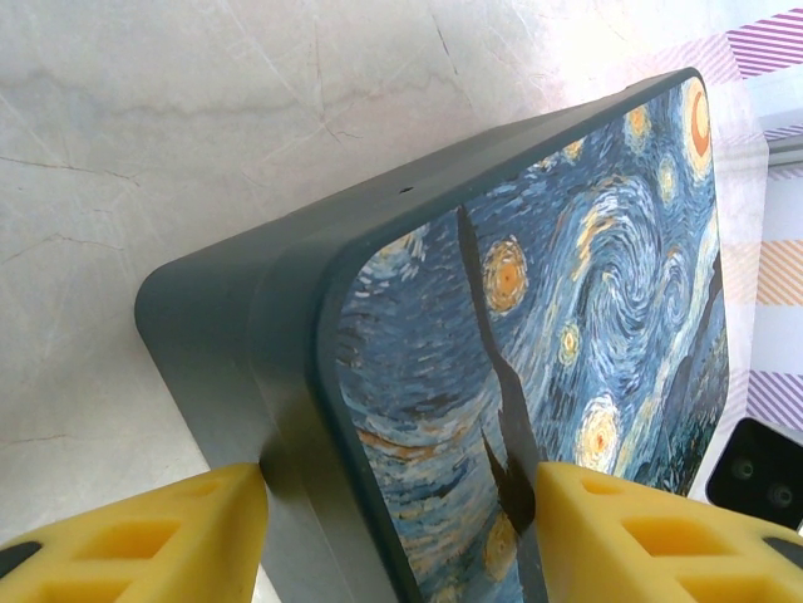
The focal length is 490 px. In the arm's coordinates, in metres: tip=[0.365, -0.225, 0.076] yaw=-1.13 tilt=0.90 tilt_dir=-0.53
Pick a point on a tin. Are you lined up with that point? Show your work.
Tin: pixel (414, 377)
Going straight down, the gripper lands at: (398, 489)
Gap right in the picture ≈ -0.015 m (measured in the arm's xy plane; from this camera angle, the point appears right of the landing spot)
Gap up in the picture ≈ 0.024 m
Picture right, in the arm's axes = (cos(yaw), sin(yaw)) = (cos(-1.13), sin(-1.13)) = (0.427, -0.904)
Picture up, in the arm's axes = (-sin(yaw), cos(yaw)) = (0.904, 0.427)
Move = gap right × picture right + gap up × picture up = -0.015 × (0.427, -0.904) + 0.024 × (0.904, 0.427) = (0.015, 0.024) m
Target = tip + move = (0.365, -0.225) + (0.015, 0.024) = (0.380, -0.201) m
Distance to move = √(0.015² + 0.024²) = 0.028 m
Lined up (within 0.02 m)? 0.028 ≥ 0.02, so no
